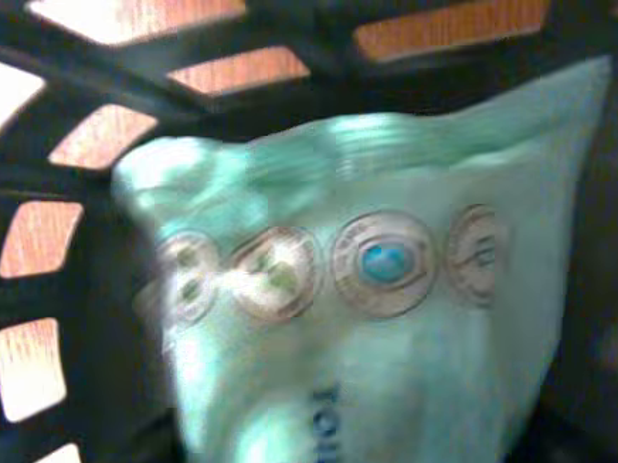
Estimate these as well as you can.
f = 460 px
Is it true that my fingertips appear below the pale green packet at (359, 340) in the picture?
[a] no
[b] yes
[b] yes
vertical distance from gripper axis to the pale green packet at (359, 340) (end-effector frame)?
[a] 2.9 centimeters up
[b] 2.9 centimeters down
[a] 2.9 centimeters up
